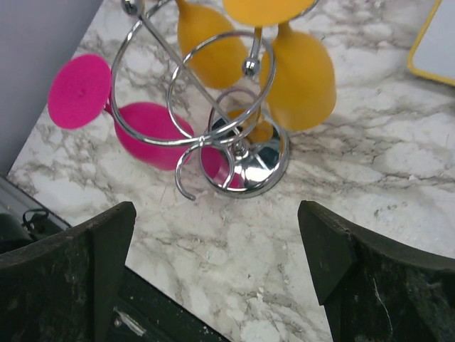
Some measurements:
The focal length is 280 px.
How far does the small whiteboard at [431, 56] sit to either side of the jaws, in meters?
=> right by 0.271
How far past the fingertips, in the pointing direction, is the small whiteboard, in meters?
=> 0.255
